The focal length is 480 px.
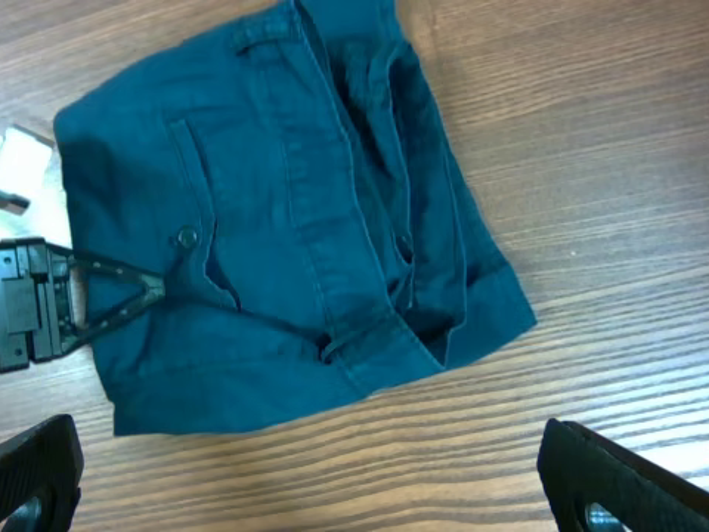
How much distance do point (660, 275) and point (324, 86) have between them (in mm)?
243

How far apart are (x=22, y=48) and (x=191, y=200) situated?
0.174 meters

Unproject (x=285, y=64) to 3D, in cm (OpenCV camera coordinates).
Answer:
(-4.6, -13.3, 31.1)

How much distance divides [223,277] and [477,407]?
19.1cm

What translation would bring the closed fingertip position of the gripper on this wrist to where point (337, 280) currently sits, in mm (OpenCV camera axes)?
(-5, -25, 223)

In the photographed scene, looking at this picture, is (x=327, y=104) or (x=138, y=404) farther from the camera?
(x=138, y=404)

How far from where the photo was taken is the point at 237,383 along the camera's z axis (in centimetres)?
32.6

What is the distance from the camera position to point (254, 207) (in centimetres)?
32.3

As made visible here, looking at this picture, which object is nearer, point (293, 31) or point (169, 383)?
point (293, 31)

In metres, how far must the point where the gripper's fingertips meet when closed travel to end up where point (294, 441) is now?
0.250

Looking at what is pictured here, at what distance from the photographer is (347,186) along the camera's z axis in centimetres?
31.2

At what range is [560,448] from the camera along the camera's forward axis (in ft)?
0.299

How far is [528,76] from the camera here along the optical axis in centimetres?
31.3

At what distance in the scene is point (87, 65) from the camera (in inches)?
12.97

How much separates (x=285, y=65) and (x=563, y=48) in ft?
0.582

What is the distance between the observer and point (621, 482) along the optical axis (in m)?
0.075

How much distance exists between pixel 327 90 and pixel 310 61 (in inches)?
0.87

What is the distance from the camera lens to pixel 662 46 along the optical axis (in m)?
0.308

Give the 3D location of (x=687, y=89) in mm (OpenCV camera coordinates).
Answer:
(205, -109, 308)

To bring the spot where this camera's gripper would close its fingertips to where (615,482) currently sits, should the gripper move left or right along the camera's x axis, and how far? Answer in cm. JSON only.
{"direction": "right", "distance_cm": 4.7}

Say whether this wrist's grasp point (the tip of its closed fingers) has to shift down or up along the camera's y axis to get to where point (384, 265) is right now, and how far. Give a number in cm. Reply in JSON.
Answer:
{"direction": "up", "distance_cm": 3.5}

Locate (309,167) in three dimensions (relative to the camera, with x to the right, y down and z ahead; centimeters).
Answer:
(-3.0, -6.5, 31.5)

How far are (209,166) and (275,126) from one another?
53 mm

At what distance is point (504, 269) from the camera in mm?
310
